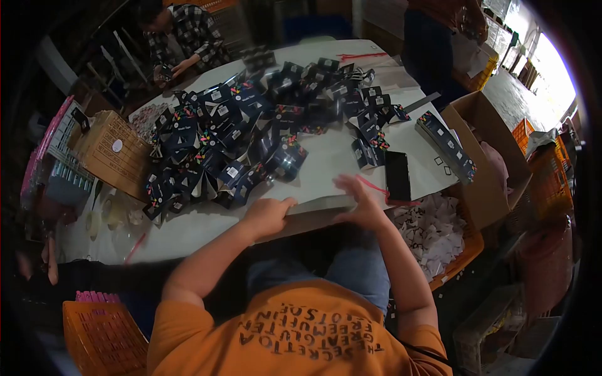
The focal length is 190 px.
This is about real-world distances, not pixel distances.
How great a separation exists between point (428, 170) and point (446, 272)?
0.502m

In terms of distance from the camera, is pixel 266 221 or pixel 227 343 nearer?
pixel 227 343

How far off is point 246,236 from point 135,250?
20.46 inches

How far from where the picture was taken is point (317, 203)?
41.8 centimetres

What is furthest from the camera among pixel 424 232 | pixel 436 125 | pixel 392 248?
pixel 424 232

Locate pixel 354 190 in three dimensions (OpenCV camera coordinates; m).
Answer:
(0.129, -0.003, 0.407)

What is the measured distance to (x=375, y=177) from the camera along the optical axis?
0.502 m

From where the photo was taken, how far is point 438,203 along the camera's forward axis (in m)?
0.749

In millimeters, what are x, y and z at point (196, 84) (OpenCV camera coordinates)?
(-483, -522, 739)

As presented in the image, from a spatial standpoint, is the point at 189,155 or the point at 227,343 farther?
the point at 189,155

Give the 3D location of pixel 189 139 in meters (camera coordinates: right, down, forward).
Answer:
(-0.281, -0.139, 0.444)

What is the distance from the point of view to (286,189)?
0.521 m

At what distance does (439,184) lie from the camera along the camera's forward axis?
0.469 m

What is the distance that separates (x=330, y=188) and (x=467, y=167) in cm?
49.0

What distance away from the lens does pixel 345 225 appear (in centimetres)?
56.7

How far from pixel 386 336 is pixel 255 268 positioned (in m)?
0.421

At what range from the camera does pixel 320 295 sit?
1.113ft

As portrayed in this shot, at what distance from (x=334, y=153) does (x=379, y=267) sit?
1.132 ft

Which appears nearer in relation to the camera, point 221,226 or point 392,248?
point 392,248

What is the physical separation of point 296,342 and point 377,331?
129 millimetres

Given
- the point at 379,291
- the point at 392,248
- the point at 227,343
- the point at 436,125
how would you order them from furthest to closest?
1. the point at 436,125
2. the point at 379,291
3. the point at 392,248
4. the point at 227,343

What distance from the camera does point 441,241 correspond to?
0.681 meters

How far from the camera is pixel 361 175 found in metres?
0.502
